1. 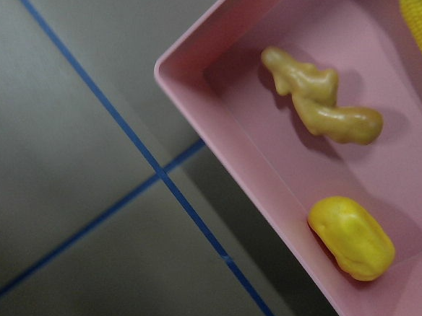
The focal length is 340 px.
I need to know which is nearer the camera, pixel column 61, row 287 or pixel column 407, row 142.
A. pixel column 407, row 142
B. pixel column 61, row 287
A
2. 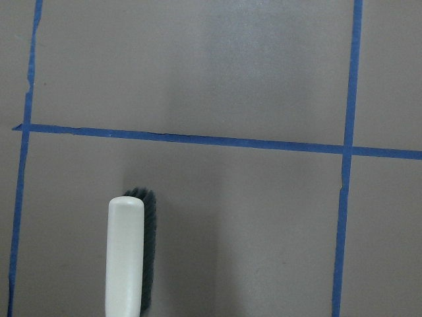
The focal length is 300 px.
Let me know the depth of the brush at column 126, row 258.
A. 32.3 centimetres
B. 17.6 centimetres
A
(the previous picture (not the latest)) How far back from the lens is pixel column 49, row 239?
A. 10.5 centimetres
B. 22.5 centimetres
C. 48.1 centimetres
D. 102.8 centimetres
C
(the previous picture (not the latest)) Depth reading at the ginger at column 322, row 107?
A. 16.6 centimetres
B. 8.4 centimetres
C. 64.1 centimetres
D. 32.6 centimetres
D
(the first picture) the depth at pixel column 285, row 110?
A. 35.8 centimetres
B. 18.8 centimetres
A
